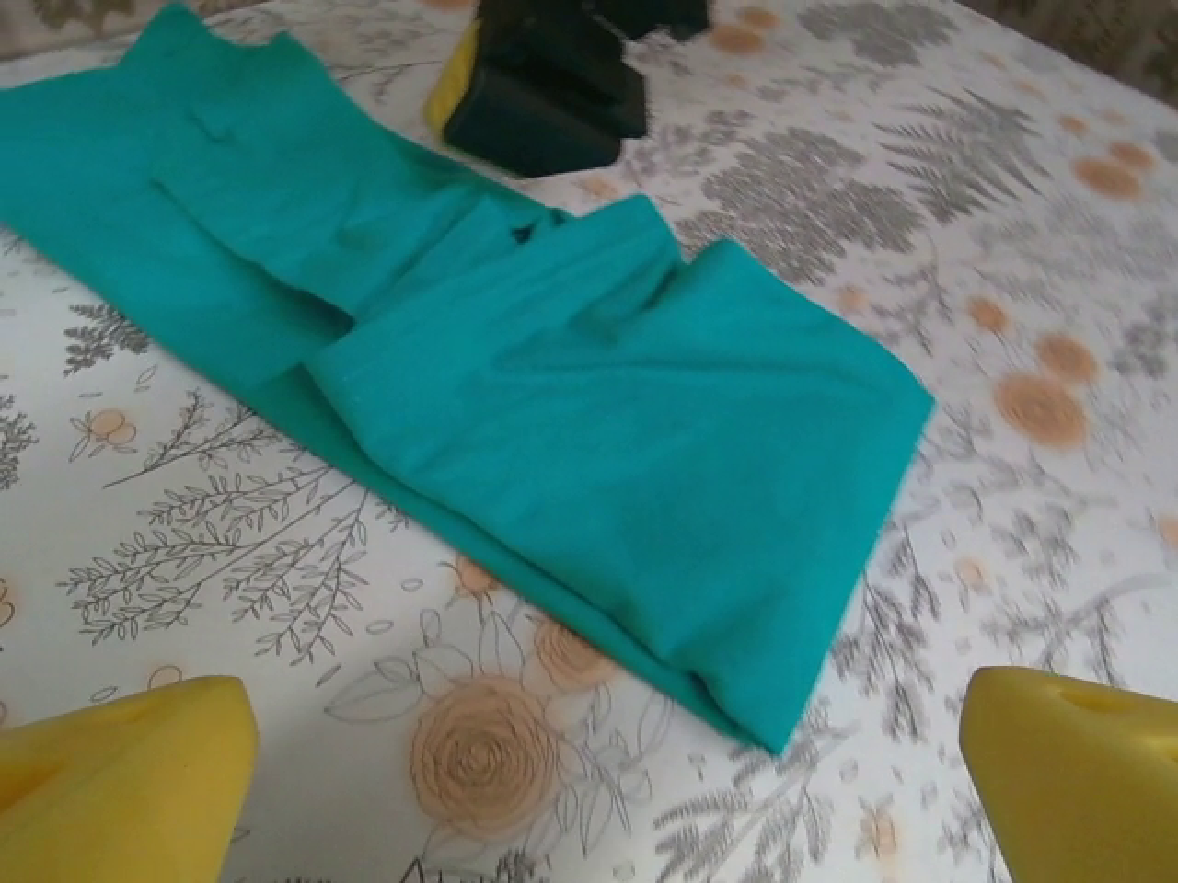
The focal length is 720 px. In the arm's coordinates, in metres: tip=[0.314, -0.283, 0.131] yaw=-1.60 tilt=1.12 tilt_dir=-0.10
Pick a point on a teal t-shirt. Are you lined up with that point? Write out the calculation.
Teal t-shirt: pixel (608, 396)
Where the gripper would land, going straight down: (544, 846)
Offset right in the image ≈ 0.014 m
Offset up in the image ≈ 0.129 m
Image right, in the arm's axes = (cos(yaw), sin(yaw)) = (cos(-1.60), sin(-1.60)) = (-0.029, -1.000)
Image up, in the arm's axes = (-sin(yaw), cos(yaw)) = (1.000, -0.029)
Move = offset right × image right + offset up × image up = 0.014 × (-0.029, -1.000) + 0.129 × (1.000, -0.029) = (0.129, -0.018) m
Target = tip + move = (0.314, -0.283) + (0.129, -0.018) = (0.443, -0.301) m
Length of the move = √(0.129² + (-0.018)²) = 0.130 m
Lined up (within 0.02 m)? 0.130 ≥ 0.02, so no
